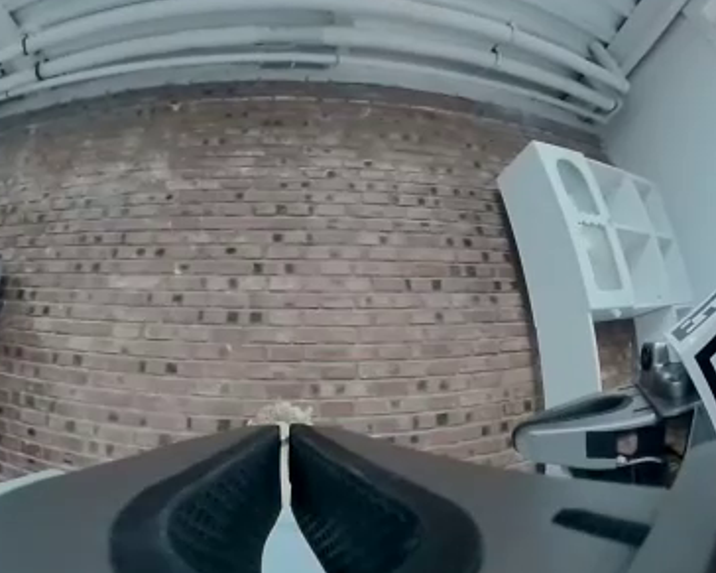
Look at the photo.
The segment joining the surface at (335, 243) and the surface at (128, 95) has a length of 144.0 centimetres.
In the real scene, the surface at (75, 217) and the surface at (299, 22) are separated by 140.4 centimetres, point to point.
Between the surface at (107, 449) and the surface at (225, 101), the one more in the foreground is the surface at (107, 449).
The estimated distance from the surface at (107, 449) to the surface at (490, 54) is 253.4 centimetres.
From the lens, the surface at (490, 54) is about 141.2 centimetres away.
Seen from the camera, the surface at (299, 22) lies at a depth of 115.6 centimetres.
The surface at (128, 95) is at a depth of 114.9 centimetres.
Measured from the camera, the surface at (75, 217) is 88.5 centimetres away.
